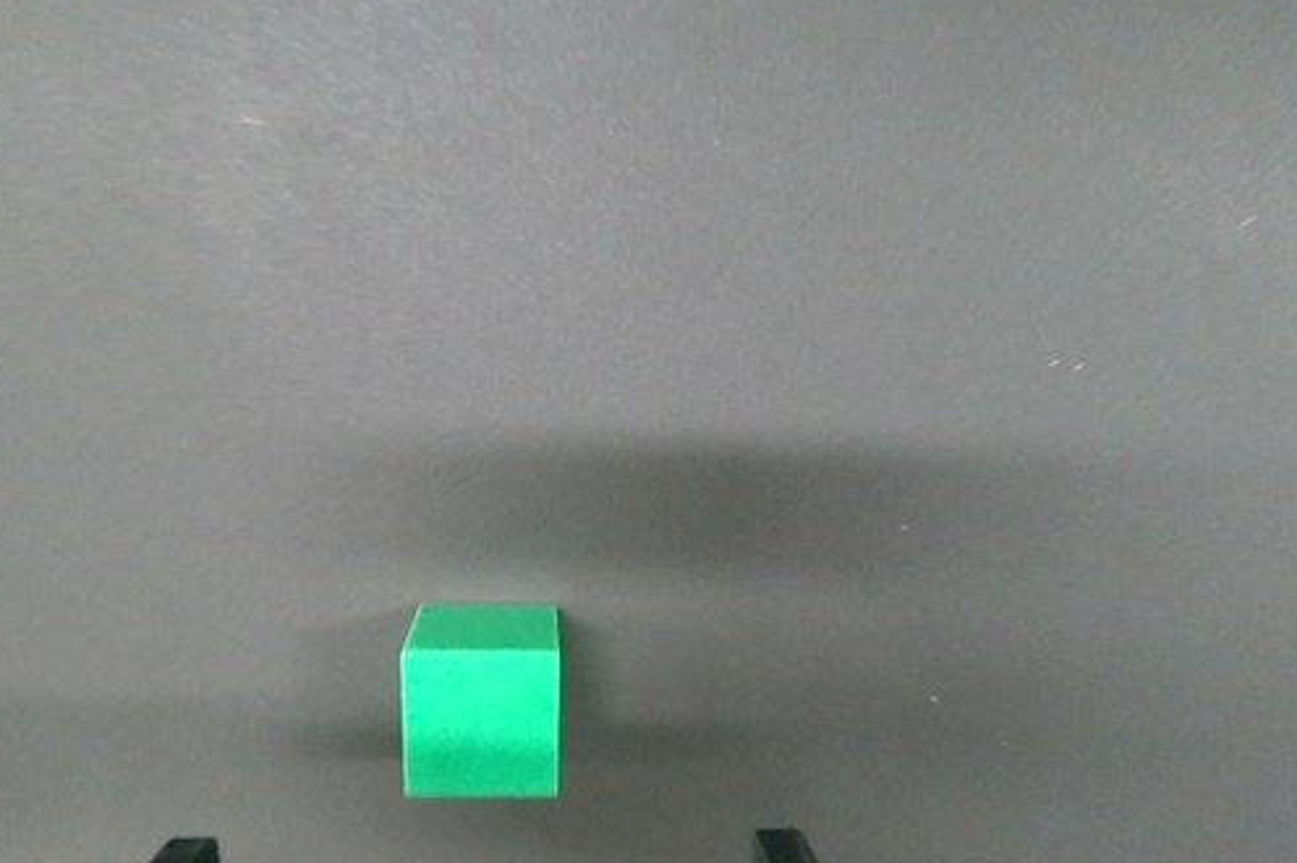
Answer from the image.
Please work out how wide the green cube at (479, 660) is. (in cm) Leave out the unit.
3.3

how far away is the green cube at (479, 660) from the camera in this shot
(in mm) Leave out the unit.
213

